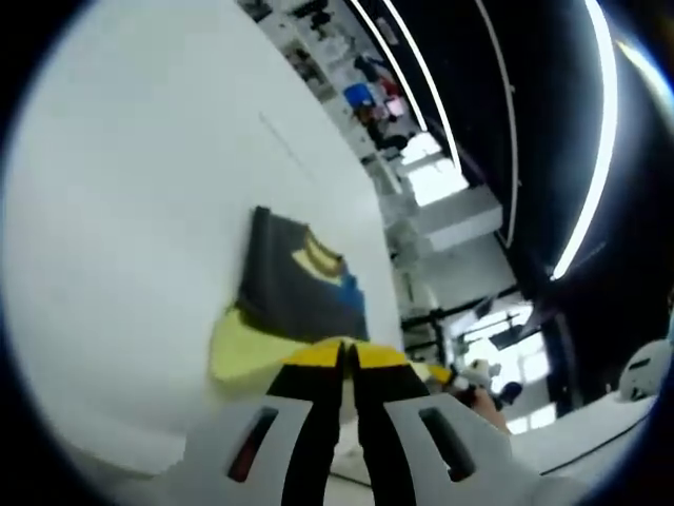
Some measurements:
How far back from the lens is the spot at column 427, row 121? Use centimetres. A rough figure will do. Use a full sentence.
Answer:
The spot at column 427, row 121 appears at a camera distance of 625 centimetres.
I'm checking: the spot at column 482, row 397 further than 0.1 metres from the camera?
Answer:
yep
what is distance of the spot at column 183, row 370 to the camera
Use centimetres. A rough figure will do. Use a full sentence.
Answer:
Relative to the camera, the spot at column 183, row 370 sits at a depth of 13 centimetres.
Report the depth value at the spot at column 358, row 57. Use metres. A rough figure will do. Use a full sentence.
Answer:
From the lens, the spot at column 358, row 57 is about 4.75 metres away.
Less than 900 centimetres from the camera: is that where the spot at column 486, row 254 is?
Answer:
yep
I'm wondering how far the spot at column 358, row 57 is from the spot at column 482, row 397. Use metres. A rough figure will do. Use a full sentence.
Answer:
The actual distance between the spot at column 482, row 397 and the spot at column 358, row 57 is close to 7.29 metres.
